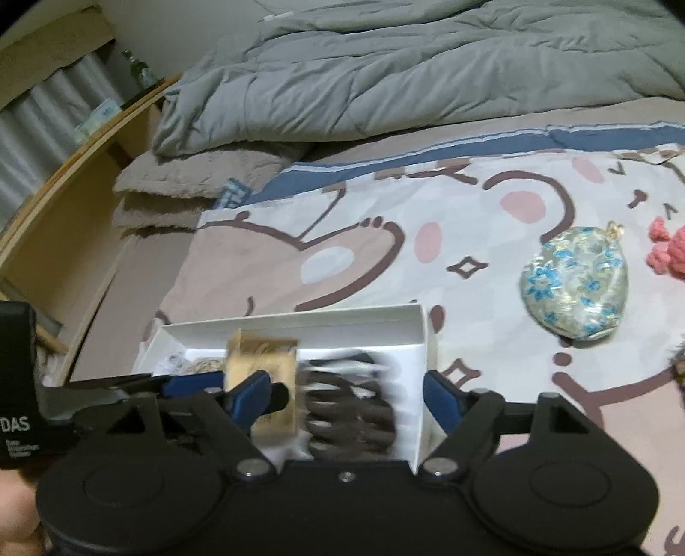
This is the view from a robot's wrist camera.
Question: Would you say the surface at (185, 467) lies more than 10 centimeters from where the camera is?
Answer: no

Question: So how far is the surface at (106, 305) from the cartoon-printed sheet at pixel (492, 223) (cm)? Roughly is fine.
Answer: 74 centimeters

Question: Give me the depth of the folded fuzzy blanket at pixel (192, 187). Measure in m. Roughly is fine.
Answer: 0.53 meters

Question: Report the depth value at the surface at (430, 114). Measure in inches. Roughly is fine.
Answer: 18 inches

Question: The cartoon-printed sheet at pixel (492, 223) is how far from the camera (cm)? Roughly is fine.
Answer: 28 centimeters

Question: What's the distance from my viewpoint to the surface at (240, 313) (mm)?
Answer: 367 millimeters

